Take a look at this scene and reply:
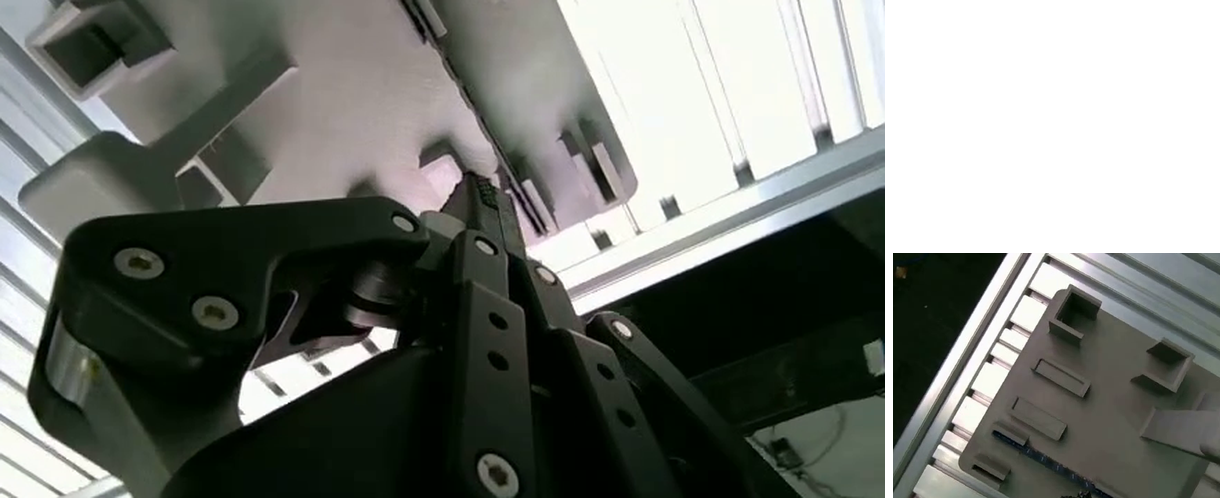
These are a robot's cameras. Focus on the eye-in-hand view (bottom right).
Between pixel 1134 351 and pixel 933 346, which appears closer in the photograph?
pixel 1134 351

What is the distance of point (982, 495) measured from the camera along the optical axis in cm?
27.2

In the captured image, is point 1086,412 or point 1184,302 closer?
point 1086,412

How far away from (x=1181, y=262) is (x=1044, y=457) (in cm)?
24.3

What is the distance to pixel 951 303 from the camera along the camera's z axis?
1133 mm

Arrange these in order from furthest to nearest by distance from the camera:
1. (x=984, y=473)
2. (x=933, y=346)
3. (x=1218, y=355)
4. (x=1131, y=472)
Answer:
1. (x=933, y=346)
2. (x=1218, y=355)
3. (x=1131, y=472)
4. (x=984, y=473)

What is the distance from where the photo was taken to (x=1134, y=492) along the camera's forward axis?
26.9cm

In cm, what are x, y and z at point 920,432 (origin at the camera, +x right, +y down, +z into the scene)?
(-13.8, 5.7, 28.1)

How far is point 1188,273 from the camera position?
301mm

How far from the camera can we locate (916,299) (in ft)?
3.72

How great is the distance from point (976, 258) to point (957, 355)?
1.00 metres

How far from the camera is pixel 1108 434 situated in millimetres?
274

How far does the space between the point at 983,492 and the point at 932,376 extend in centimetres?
92.6

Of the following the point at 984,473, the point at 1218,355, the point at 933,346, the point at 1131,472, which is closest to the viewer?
the point at 984,473

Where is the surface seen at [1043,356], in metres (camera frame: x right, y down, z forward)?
(-0.013, -0.018, 0.271)

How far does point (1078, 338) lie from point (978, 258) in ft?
3.46

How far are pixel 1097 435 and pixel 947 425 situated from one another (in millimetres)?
150

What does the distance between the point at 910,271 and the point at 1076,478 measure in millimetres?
1191

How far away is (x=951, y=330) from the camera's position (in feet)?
3.67

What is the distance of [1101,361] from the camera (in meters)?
0.28

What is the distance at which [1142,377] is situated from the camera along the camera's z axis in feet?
0.83

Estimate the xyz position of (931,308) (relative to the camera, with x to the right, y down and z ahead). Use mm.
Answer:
(-491, -265, 1130)

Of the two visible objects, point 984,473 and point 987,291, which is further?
point 987,291
